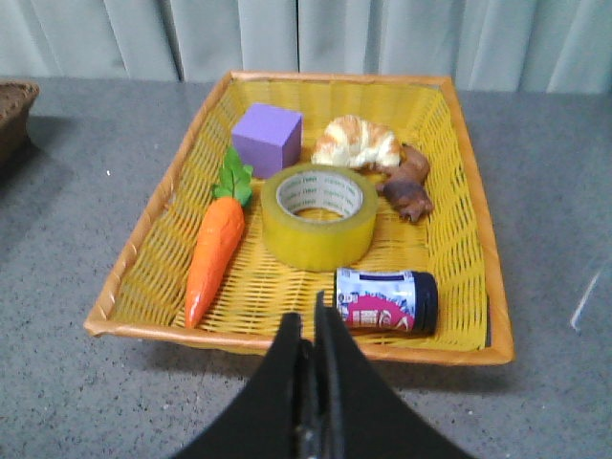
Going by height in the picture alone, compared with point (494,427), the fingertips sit higher.
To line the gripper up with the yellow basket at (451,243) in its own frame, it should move 0.127 m to the right and 0.098 m down.
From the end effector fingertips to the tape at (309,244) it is 0.292 m.
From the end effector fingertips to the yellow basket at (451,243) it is 0.331 m.
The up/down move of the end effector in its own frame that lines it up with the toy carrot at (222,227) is 0.089 m down.
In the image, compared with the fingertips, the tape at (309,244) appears higher.
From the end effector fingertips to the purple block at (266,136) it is 0.400 m.
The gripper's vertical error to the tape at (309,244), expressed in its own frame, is 0.094 m down.
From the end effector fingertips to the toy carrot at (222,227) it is 0.328 m.
